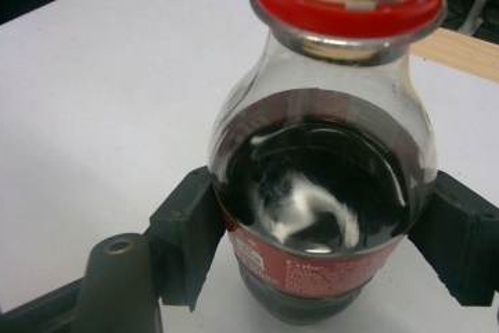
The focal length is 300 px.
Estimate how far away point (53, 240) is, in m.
0.179
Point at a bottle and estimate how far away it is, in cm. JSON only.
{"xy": [322, 163], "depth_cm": 6.7}
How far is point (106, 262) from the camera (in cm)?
6.1
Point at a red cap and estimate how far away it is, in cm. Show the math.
Pixel: (348, 18)
Opposite edges: (279, 19), (435, 19)
Size in pixels = 435 - 279 = 156 px
Physical size ~ 2.6 cm
Depth = focal length * physical size / size in pixels = 300 * 2.6 / 156 = 5.0 cm
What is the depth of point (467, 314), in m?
0.151
